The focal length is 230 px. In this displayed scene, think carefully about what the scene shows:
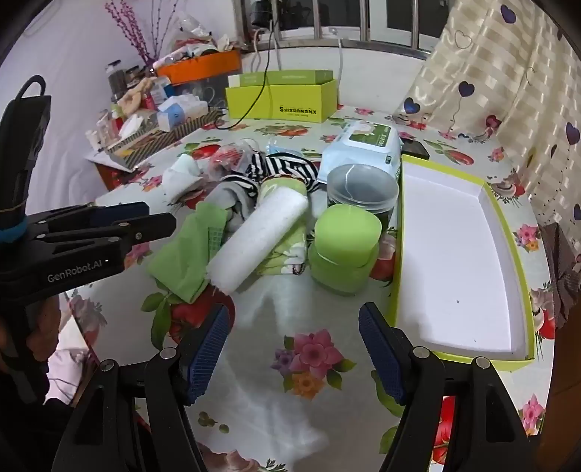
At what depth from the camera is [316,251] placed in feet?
0.569

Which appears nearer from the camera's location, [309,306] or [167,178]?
[309,306]

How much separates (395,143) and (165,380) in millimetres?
334

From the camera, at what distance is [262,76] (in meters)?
0.458

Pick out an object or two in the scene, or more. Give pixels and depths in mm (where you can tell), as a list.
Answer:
- clear lidded jar (362, 191)
- empty white-lined box (460, 262): 201 mm
- green jar (345, 247): 154 mm

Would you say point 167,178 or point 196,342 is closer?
point 196,342

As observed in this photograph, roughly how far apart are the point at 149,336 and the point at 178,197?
20.0 cm

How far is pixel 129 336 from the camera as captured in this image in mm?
167

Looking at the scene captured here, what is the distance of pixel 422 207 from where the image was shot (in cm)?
26.4

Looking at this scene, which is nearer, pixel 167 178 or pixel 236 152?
pixel 236 152

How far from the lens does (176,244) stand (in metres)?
0.234

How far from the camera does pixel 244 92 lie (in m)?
0.501

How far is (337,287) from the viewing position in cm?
18.1

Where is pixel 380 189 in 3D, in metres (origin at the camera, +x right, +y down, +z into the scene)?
(0.084, -0.045, 0.201)

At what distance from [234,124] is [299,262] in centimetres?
48.4

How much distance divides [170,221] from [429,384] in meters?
0.183

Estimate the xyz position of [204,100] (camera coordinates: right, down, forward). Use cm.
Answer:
(-28.7, -45.7, 63.4)

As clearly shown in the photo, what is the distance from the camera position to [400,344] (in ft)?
0.239
